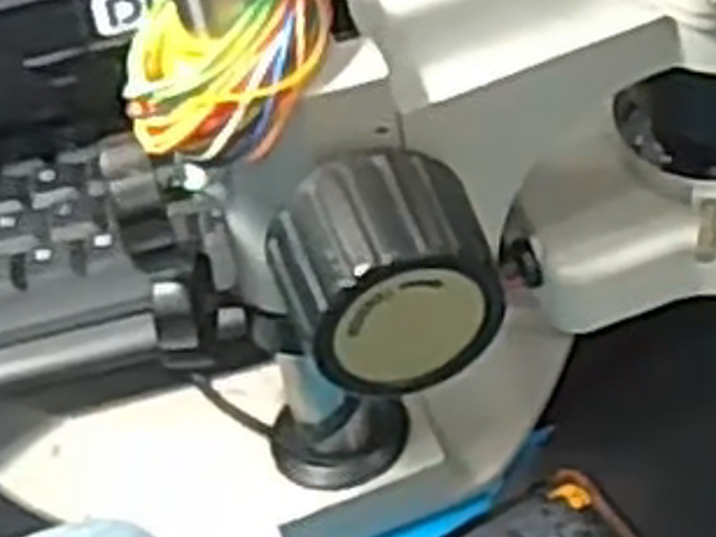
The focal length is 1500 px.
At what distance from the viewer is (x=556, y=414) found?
519mm

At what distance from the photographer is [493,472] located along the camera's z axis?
502mm

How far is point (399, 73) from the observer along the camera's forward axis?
0.385 m

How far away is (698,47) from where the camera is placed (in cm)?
38.6

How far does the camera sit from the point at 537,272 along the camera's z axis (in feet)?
1.429

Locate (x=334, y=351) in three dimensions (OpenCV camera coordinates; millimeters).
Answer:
(-5, 20, 365)

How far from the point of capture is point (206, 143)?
371 millimetres

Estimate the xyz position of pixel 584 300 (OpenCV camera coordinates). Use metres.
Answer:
(0.065, 0.009, 0.433)

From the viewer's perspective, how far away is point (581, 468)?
0.499 m

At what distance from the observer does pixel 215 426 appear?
1.665 feet

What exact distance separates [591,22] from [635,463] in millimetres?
179

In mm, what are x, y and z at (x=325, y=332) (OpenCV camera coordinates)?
(-7, 15, 362)

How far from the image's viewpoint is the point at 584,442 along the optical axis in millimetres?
510
